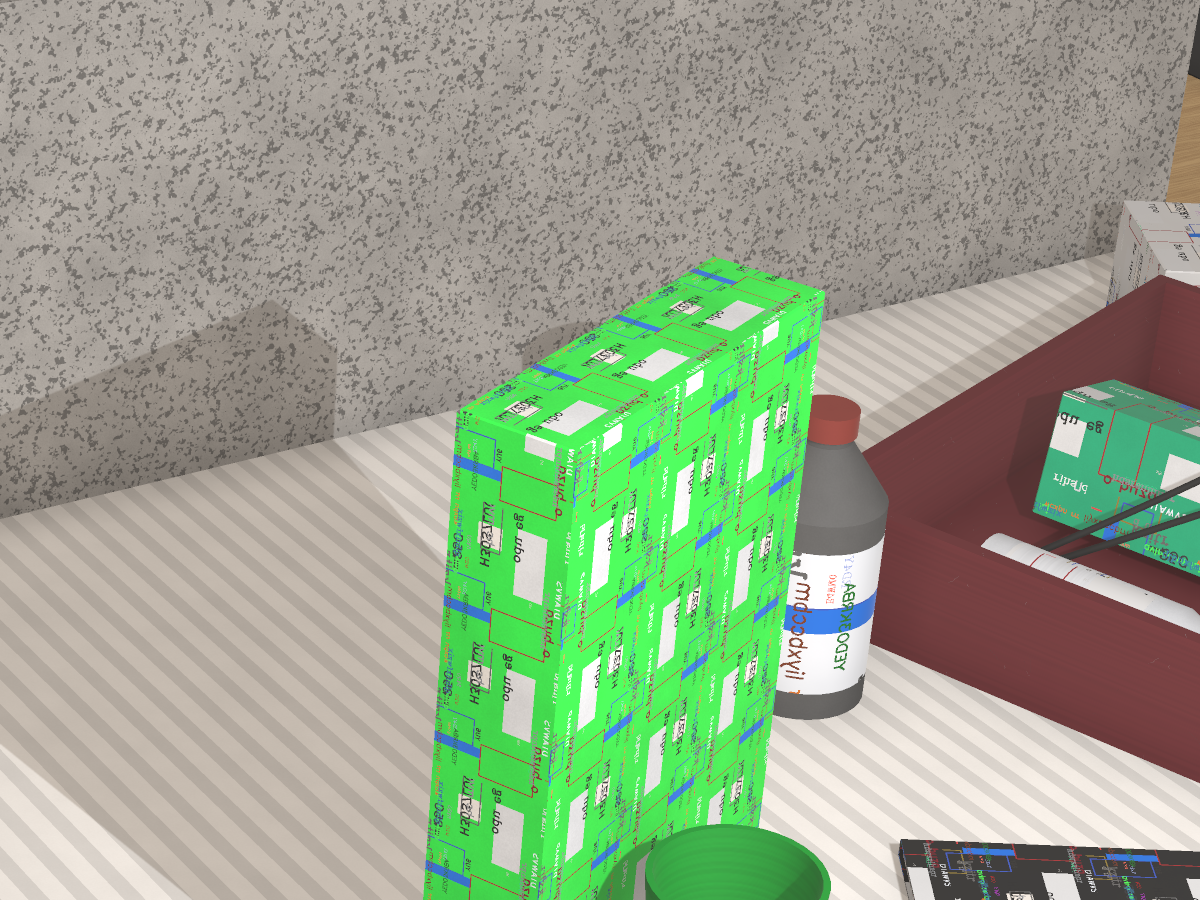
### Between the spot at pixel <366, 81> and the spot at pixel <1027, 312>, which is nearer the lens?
the spot at pixel <366, 81>

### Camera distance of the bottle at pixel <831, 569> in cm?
160 centimeters

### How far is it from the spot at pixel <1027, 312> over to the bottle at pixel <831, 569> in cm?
56 centimeters

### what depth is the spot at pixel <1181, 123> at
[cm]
420 centimeters

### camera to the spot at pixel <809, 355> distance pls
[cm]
135 centimeters

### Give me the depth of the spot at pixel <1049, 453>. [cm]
182 centimeters

